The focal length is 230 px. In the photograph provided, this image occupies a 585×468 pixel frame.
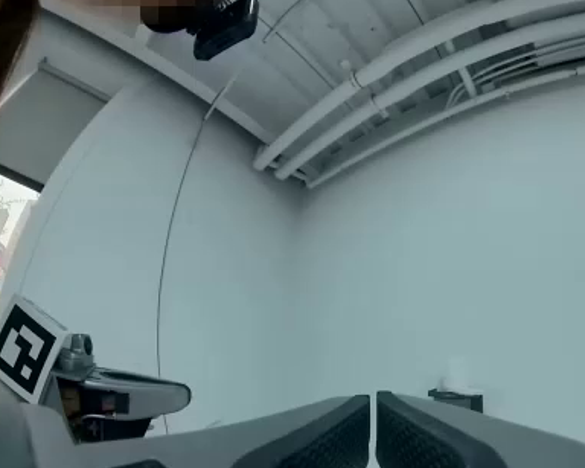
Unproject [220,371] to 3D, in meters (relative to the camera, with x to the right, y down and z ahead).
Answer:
(-0.433, 0.713, 1.151)

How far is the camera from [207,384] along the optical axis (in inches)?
42.53

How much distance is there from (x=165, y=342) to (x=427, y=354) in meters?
1.22

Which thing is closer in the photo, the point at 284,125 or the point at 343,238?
the point at 343,238

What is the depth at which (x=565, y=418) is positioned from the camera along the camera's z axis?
0.712ft

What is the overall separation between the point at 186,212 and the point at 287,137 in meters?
0.77

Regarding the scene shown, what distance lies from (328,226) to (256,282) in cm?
61.2

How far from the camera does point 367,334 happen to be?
981mm

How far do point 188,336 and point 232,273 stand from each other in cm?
44.4

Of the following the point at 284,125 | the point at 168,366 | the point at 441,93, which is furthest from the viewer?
the point at 284,125

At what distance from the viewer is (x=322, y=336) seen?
3.996ft

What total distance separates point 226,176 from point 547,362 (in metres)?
1.98

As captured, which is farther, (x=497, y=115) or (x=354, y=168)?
(x=354, y=168)

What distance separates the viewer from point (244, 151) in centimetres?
186.7

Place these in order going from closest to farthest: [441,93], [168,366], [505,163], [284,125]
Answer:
[505,163] → [168,366] → [441,93] → [284,125]

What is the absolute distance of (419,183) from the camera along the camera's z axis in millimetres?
1132

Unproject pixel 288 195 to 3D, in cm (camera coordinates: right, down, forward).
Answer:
(-3.6, -31.8, 200.1)

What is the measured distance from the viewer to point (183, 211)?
1.41 meters

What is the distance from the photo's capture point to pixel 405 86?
3.558 ft

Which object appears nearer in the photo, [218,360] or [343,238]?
[218,360]

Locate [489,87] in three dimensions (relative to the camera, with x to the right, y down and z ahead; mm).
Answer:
(1019, -920, 930)

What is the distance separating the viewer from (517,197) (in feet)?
2.20

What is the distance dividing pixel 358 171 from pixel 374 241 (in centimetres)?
64.3
